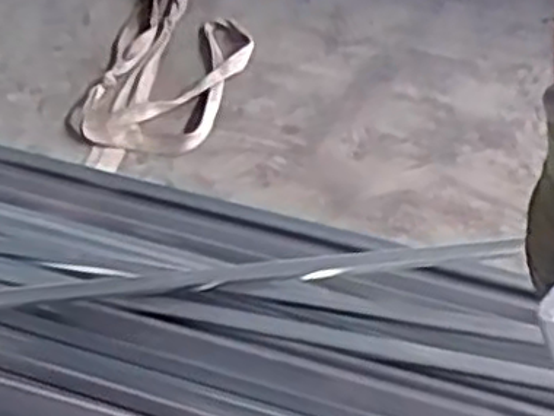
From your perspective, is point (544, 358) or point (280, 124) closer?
point (544, 358)

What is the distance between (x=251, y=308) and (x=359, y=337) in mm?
147

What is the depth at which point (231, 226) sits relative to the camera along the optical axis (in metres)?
1.378

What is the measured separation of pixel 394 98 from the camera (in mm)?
1537

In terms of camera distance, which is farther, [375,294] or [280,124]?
[280,124]

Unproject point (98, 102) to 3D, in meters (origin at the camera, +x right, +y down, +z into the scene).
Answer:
(-0.309, -0.185, 1.589)

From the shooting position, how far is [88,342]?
1.238 meters

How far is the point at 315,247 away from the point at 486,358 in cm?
28.2

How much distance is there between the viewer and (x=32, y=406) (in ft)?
1.763

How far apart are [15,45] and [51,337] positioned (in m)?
0.691

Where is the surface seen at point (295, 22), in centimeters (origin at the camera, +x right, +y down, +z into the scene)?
(3.3, -34.8, 165.8)

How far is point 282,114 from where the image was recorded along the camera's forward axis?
5.123 feet

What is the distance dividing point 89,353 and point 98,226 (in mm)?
208

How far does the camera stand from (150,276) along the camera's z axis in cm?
123.3

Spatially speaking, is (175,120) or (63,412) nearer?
(63,412)

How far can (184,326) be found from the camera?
3.990ft

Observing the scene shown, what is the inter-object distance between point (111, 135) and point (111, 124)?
1.8cm

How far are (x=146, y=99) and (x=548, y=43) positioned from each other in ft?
2.390

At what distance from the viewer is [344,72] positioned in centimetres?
157.9

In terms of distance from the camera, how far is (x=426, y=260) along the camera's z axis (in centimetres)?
118.6

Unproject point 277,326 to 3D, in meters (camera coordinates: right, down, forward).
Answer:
(0.003, 0.151, 1.190)

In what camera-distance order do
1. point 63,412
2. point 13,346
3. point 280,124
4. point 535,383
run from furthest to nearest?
point 280,124
point 13,346
point 535,383
point 63,412

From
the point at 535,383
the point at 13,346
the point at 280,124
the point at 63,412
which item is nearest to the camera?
the point at 63,412
